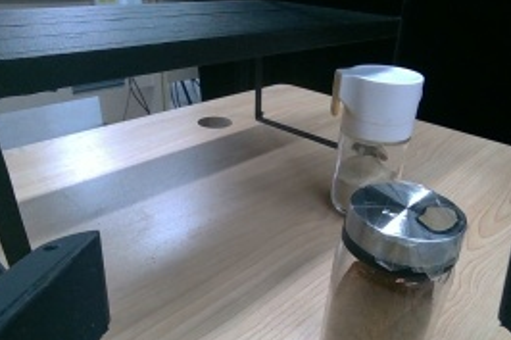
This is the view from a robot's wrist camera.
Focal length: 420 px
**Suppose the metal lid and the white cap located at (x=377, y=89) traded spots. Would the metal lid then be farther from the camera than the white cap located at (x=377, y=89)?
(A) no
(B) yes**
(B) yes

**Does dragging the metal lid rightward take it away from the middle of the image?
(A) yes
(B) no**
(A) yes

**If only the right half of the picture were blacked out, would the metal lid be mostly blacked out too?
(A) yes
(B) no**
(A) yes

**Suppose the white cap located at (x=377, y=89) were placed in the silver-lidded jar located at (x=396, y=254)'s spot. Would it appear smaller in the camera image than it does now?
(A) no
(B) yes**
(A) no

